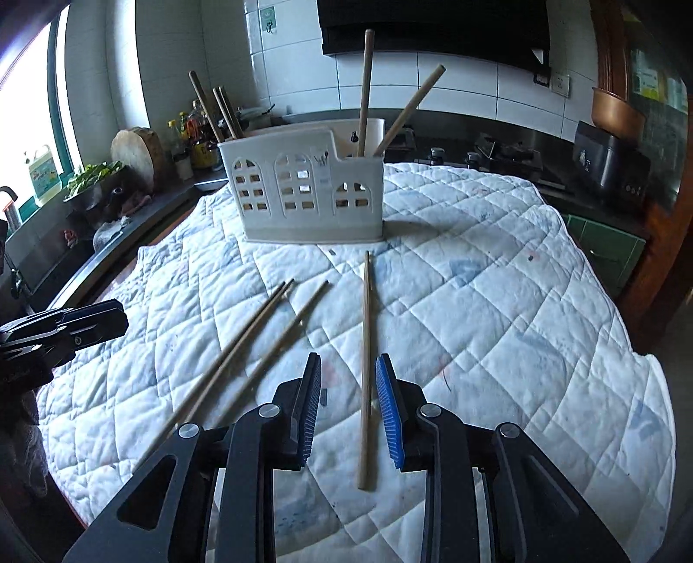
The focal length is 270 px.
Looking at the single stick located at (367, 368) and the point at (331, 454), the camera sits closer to the point at (331, 454).
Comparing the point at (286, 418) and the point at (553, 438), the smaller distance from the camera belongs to the point at (286, 418).
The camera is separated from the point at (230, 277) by 11.6 inches.
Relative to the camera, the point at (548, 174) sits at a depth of 23.9 inches.
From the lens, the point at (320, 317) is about 9.4 inches away.
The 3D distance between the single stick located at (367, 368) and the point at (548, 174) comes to 34.5 inches.
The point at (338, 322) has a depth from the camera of 9.2 inches.
